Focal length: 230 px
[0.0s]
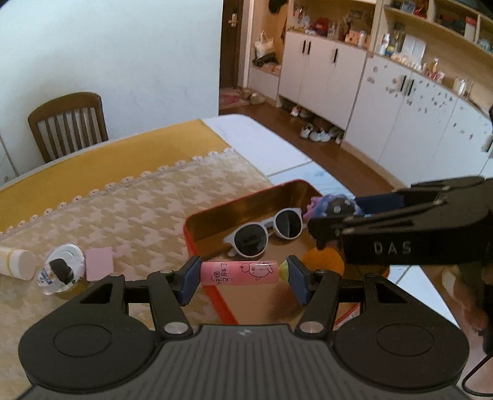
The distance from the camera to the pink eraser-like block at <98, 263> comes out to 243 mm.
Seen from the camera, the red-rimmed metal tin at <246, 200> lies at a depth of 288 mm.
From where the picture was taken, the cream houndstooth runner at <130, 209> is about 335 mm away.
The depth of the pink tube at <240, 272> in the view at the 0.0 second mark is 142 mm.
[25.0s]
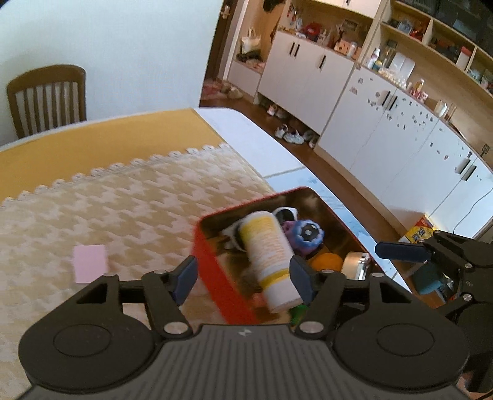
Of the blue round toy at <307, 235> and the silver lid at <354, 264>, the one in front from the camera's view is the silver lid.
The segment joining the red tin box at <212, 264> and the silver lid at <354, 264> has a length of 151 mm.
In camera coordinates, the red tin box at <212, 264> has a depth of 211 mm.
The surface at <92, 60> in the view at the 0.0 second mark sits 731 mm from the camera.
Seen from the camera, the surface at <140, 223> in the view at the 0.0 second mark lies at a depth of 318 mm.
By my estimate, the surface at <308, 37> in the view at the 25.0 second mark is 1907 mm from the camera.
